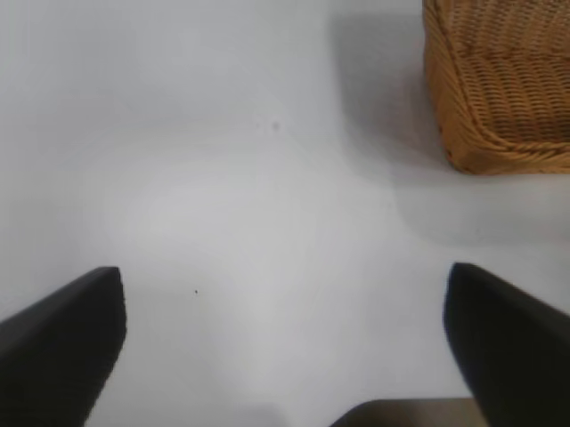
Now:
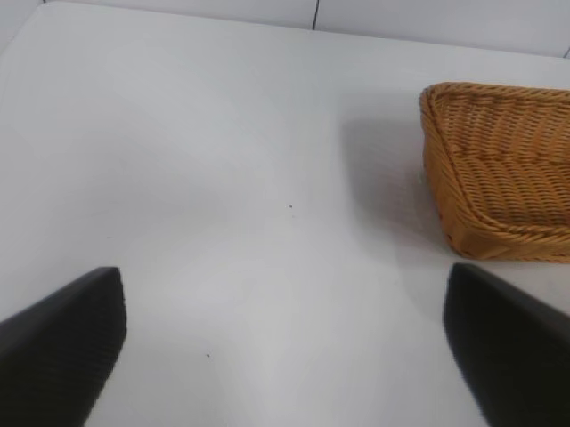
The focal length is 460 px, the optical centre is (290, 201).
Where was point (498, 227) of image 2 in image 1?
[505, 146]
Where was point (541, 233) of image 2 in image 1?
[552, 150]
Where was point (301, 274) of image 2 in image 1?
[290, 200]
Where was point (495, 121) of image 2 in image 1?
[507, 12]
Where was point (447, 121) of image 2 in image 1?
[452, 15]
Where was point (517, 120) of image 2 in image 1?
[532, 10]
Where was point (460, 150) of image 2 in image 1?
[464, 49]
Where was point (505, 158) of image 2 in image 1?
[514, 56]
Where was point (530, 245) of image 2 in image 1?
[538, 163]
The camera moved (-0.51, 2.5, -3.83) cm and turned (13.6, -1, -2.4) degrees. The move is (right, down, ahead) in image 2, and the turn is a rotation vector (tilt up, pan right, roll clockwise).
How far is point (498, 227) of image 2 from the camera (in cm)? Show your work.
In image 1: (505, 146)
Lens distortion: small
Without the rotation = (505, 146) rotated by (-13.6, 1, 2.4) degrees = (515, 265)
Disparity in y = 265 - 227 = 38 px
Pixels from centre = 265 - 201 = 64 px
Depth = (focal length * move down - pixels from centre * move ahead) / disparity = (460 * 2.5 - 64 * (-3.83)) / 38 = (1150 - (-245.12)) / 38 = 1395.12 / 38 = 36.7 cm
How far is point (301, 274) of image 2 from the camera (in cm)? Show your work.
In image 1: (290, 200)
Lens distortion: small
Without the rotation = (290, 200) rotated by (-13.6, 1, 2.4) degrees = (296, 311)
Disparity in y = 311 - 274 = 37 px
Pixels from centre = 311 - 201 = 110 px
Depth = (focal length * move down - pixels from centre * move ahead) / disparity = (460 * 2.5 - 110 * (-3.83)) / 37 = (1150 - (-421.3)) / 37 = 1571.3 / 37 = 42.5 cm
